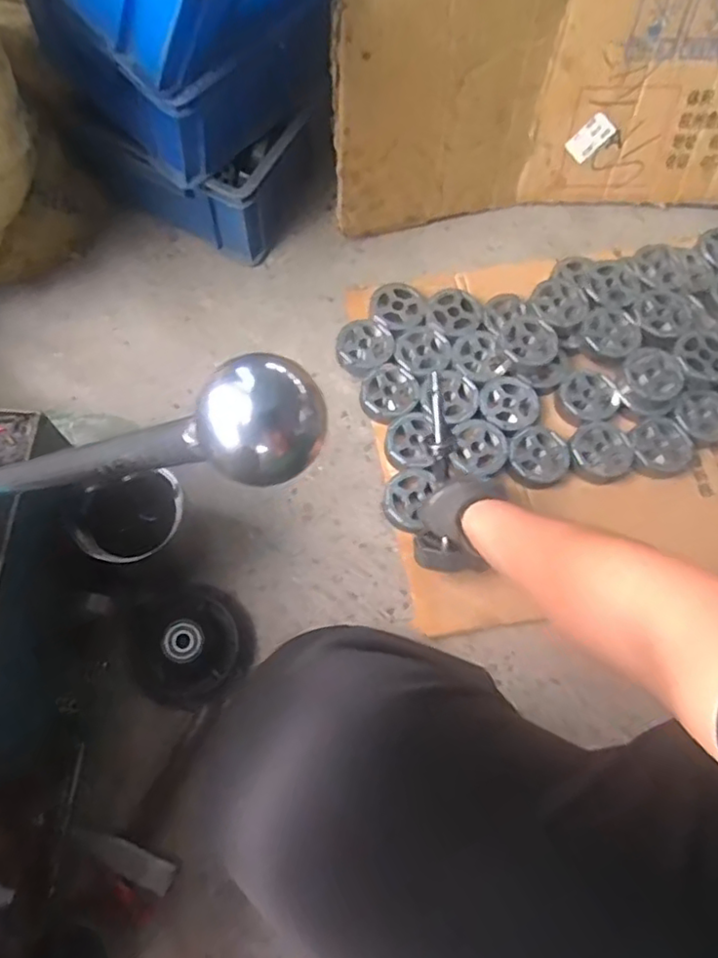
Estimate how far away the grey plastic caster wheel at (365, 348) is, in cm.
89.2
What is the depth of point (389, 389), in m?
0.847
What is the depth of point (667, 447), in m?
0.829
